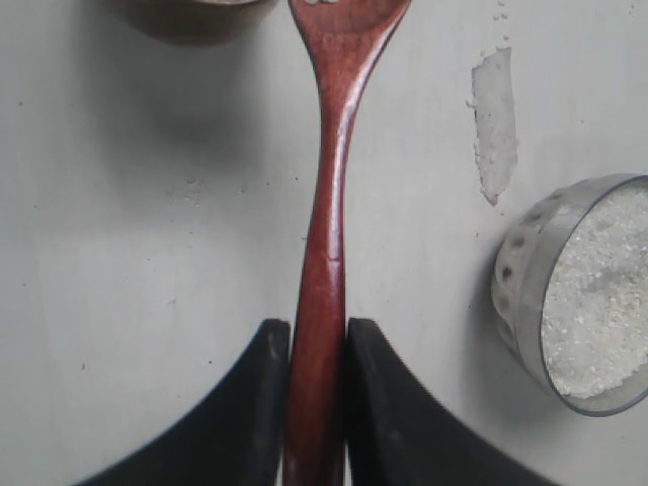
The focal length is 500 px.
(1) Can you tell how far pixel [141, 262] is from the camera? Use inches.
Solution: 9in
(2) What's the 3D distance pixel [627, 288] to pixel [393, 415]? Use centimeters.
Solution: 29cm
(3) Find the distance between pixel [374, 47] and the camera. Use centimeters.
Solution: 13cm
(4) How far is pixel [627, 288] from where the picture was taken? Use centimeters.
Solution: 31cm
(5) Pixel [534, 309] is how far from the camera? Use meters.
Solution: 0.25m
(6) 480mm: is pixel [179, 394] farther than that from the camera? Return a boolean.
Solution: false
